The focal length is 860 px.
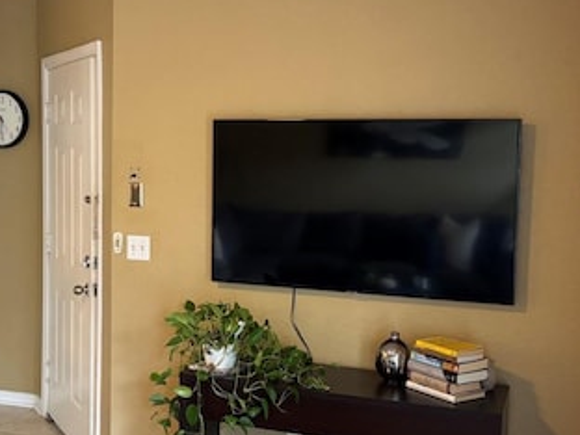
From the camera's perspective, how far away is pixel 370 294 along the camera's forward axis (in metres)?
3.43

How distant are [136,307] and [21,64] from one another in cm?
184

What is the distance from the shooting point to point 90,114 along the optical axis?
13.0 feet

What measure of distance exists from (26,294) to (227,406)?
2070 mm

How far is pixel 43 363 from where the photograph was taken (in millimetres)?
4707

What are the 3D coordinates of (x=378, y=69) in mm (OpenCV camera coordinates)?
(334, -570, 3384)

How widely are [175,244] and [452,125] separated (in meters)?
1.24

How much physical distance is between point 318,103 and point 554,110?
0.86 m

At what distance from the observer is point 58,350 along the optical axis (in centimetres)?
453

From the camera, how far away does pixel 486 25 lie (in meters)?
3.27

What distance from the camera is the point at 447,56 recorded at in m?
3.32

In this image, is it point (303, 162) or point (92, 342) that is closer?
point (303, 162)

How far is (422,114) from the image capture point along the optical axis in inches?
132

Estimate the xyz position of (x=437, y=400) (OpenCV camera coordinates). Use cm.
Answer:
(51, 64, 311)

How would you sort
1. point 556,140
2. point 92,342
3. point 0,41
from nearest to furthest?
1. point 556,140
2. point 92,342
3. point 0,41

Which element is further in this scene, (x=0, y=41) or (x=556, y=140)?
(x=0, y=41)

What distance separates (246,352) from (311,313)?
1.05 ft

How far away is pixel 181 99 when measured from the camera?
3601 millimetres

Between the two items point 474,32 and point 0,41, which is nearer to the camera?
point 474,32

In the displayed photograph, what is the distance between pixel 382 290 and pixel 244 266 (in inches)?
22.1

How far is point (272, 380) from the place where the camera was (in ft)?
10.7

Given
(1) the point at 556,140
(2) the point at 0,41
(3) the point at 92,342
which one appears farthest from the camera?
(2) the point at 0,41

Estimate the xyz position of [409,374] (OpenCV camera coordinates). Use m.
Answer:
(0.43, 0.58, 3.25)
